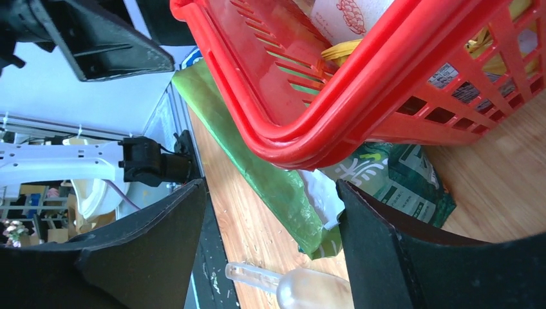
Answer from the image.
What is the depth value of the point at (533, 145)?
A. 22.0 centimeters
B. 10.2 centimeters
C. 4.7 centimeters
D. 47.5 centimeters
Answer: A
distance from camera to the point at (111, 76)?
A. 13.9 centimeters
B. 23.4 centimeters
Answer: B
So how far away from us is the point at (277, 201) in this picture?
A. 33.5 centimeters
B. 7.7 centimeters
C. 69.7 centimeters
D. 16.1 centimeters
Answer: D
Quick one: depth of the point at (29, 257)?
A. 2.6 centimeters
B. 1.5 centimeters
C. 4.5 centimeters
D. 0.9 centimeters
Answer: C
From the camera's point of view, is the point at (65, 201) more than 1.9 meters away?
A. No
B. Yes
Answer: B
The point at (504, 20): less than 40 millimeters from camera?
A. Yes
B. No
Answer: B
